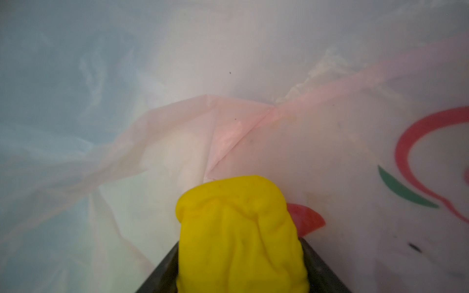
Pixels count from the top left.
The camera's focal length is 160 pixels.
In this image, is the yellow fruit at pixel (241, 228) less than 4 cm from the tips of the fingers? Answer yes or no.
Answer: yes
